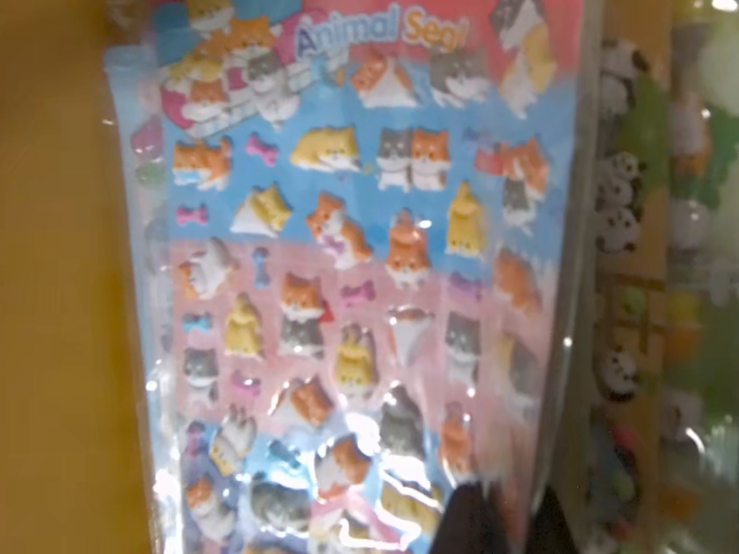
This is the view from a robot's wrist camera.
[request] In the actual world, the top sticker sheet at x=352, y=179 is how far from the surface at x=592, y=523? Answer in a sentence.
[reply] Going straight from the top sticker sheet at x=352, y=179 to the surface at x=592, y=523 covers 6.9 cm.
[request] Is the top sticker sheet at x=352, y=179 or the surface at x=210, y=300 the nearer one? Answer in a sentence.
[reply] Of the top sticker sheet at x=352, y=179 and the surface at x=210, y=300, the lower depth value goes to the top sticker sheet at x=352, y=179.
[request] does the camera sit more than 6 cm from the surface at x=12, y=108
[reply] yes
